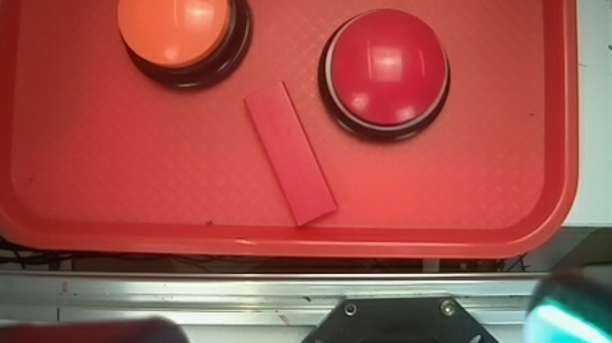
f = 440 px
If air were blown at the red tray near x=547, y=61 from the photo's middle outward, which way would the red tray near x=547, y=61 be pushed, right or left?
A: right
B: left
A
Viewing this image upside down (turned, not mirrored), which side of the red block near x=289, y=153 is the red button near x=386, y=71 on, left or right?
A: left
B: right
A
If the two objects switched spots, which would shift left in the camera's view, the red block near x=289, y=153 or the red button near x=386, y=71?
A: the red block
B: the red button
B
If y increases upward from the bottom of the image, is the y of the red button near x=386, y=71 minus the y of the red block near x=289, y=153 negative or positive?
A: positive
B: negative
A
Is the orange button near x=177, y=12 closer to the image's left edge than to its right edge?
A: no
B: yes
B
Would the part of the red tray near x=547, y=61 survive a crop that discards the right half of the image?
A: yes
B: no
B
